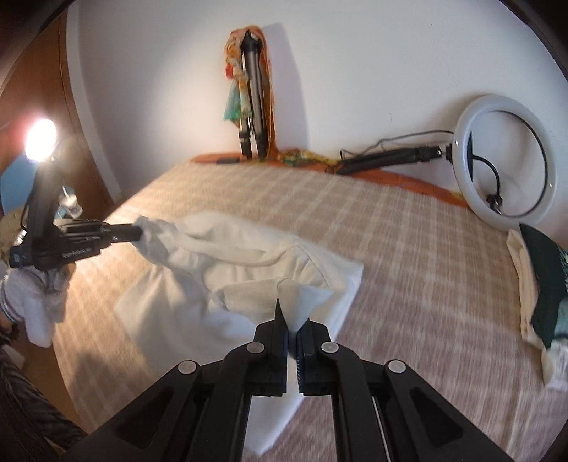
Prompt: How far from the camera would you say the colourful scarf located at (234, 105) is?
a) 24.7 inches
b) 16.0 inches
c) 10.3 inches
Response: b

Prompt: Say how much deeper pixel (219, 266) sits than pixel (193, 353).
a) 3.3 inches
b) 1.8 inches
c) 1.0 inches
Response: b

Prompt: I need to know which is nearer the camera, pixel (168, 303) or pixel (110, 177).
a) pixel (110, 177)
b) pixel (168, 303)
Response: b

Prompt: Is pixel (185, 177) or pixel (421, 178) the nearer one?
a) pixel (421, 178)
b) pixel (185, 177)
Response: a

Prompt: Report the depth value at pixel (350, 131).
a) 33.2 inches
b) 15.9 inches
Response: b

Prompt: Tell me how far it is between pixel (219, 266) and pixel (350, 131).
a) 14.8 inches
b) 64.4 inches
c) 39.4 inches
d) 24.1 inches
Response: a

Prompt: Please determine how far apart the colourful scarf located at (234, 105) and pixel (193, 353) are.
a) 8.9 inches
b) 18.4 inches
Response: b

